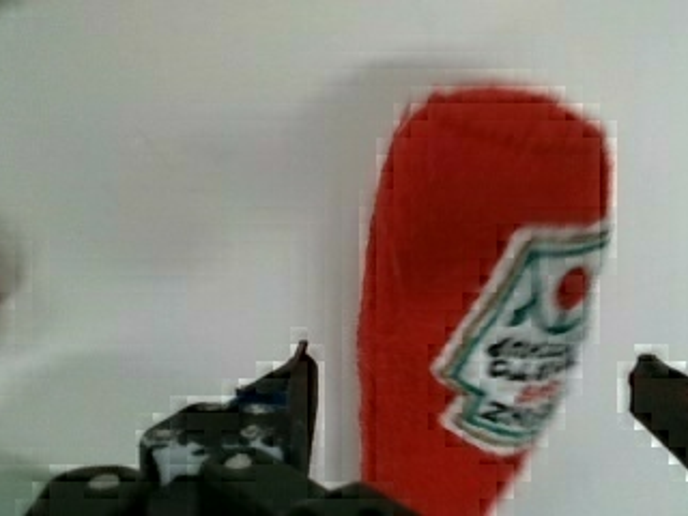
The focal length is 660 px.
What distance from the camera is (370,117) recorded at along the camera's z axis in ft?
0.706

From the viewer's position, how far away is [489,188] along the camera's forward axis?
0.184 metres

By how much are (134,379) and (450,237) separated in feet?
0.358

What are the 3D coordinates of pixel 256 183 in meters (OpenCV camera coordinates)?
(-0.028, -0.024, 0.214)

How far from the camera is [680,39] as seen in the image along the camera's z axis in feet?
0.703

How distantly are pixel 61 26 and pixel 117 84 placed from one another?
24mm

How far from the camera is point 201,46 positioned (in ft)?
0.688

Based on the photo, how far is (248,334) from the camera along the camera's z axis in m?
0.214

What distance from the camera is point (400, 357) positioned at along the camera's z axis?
0.646ft

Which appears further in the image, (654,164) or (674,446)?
(654,164)

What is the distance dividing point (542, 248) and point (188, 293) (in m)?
0.110

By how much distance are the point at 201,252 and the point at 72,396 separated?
61 millimetres

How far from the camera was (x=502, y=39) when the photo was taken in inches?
8.47

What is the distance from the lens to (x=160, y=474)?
10.4cm

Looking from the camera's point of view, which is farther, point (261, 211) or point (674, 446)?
point (261, 211)

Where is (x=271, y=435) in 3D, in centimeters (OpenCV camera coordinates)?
(-1.2, 3.0, 11.3)

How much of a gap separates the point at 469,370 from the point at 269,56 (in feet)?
0.381

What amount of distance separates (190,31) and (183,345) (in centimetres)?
10.0

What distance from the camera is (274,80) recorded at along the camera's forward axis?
0.213 m

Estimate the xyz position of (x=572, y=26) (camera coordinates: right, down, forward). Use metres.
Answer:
(0.074, -0.075, 0.215)
